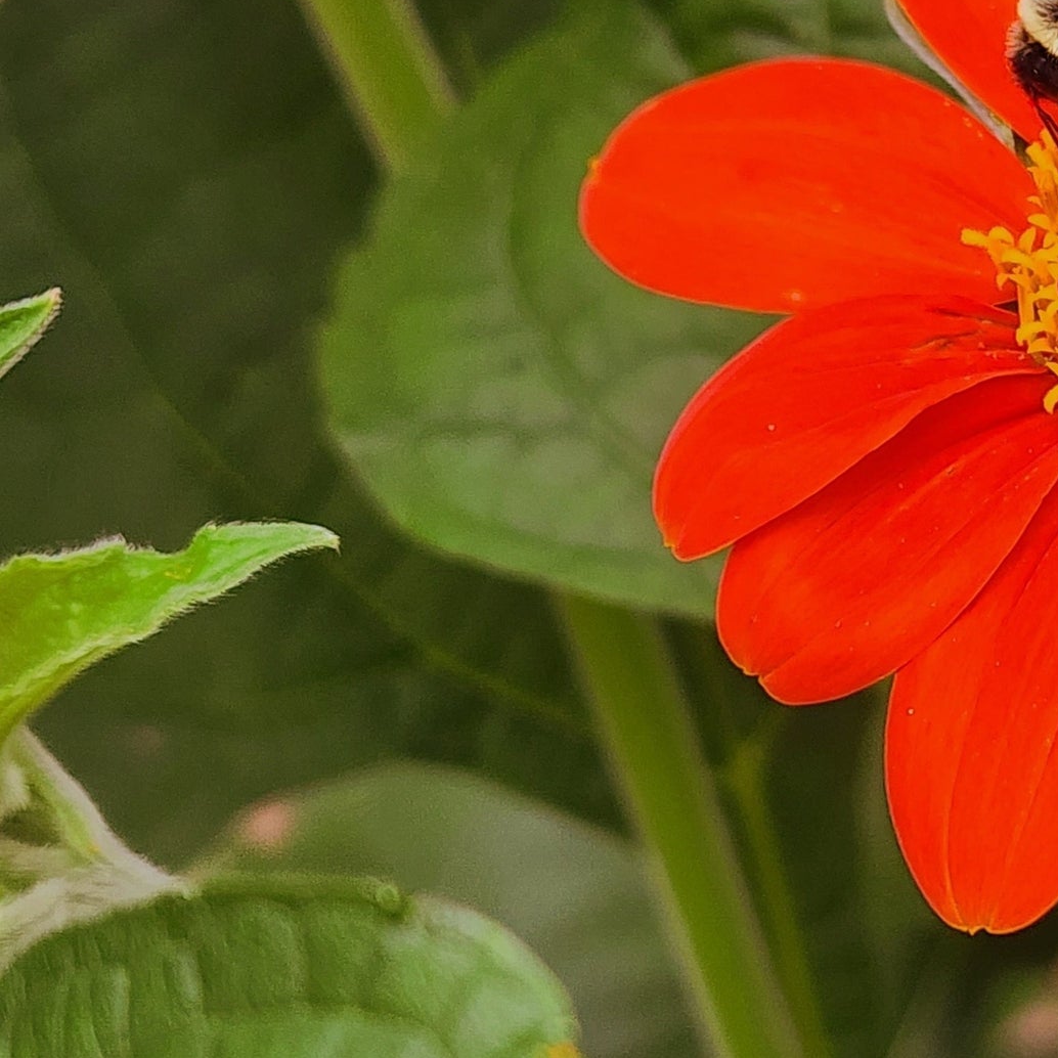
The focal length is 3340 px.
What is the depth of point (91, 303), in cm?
25.6
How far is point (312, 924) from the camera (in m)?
0.153
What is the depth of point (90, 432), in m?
0.255
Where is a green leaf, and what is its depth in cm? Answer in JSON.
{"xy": [525, 335], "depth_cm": 22.5}
